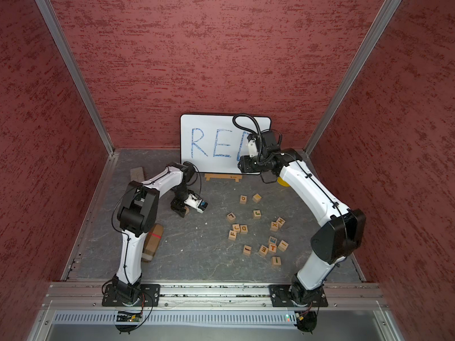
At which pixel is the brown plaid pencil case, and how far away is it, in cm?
(150, 246), 84.2 cm
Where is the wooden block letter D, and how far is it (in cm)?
(243, 229), 89.6 cm
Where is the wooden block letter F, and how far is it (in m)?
(232, 235), 0.880 m
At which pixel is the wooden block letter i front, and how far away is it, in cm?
(275, 260), 81.4 cm
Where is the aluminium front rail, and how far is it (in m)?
(67, 296), 0.786 m
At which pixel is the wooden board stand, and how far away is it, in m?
(208, 176), 1.060 m
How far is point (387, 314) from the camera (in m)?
0.732
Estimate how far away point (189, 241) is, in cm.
88.7
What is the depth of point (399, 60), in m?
0.704
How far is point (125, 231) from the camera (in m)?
0.585
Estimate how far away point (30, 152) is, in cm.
67.9
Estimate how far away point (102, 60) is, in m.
0.875
